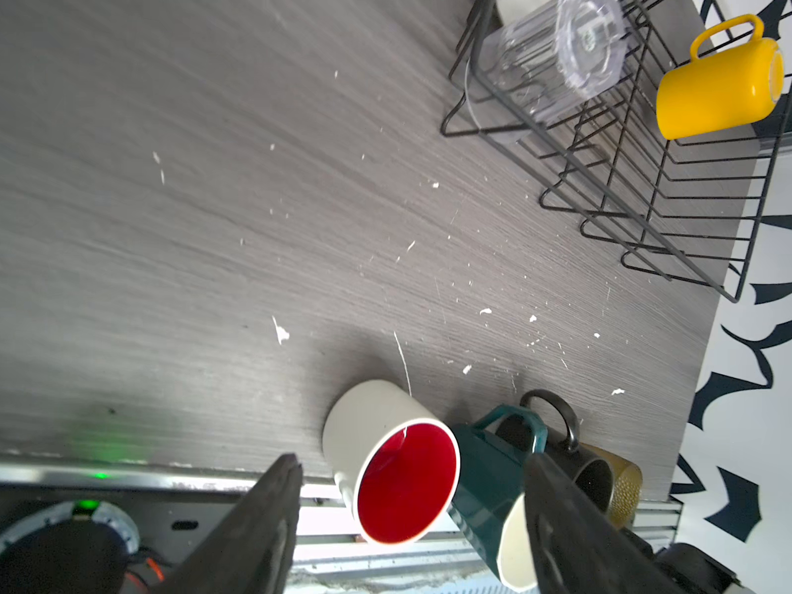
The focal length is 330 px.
true width of the red-lined mug	3.3 in
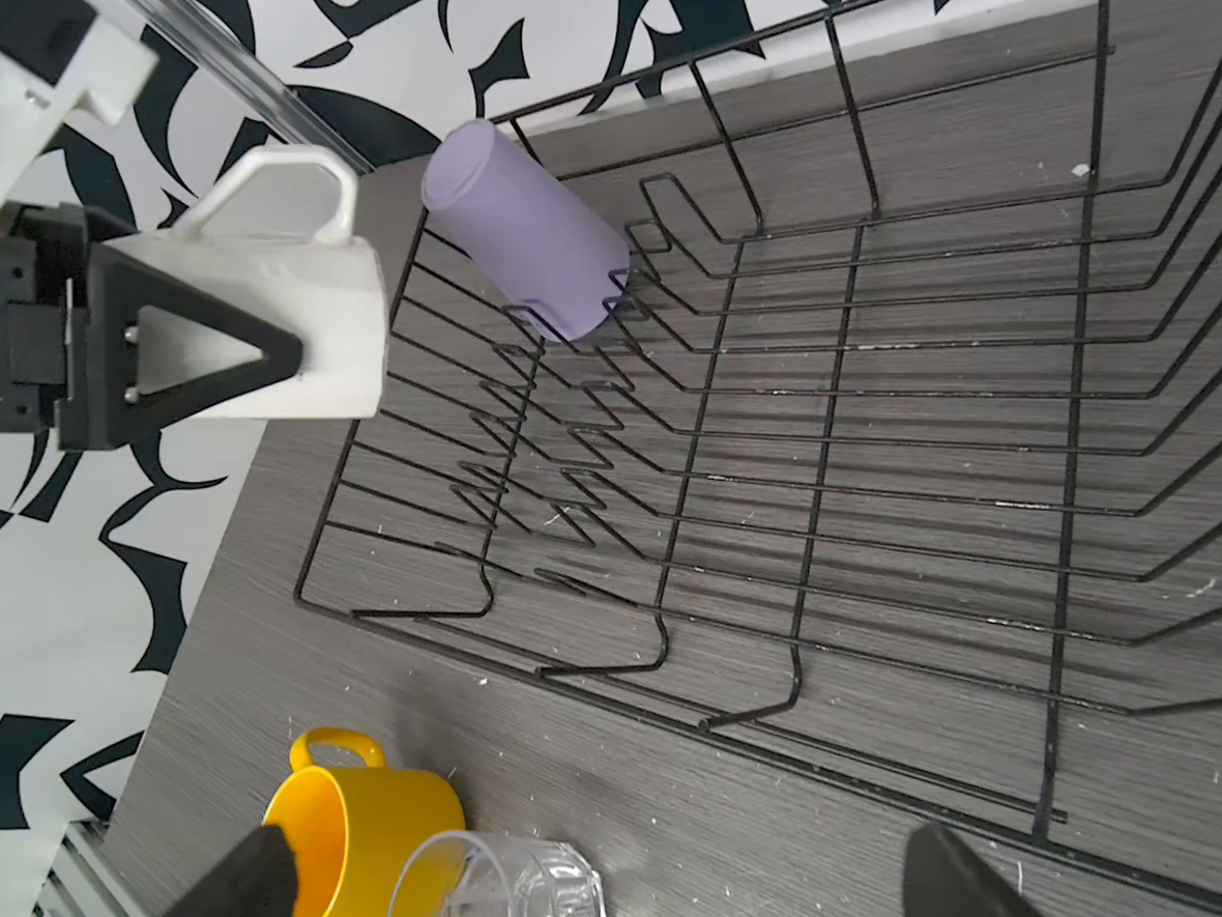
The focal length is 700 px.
true width of the lilac tumbler	2.8 in
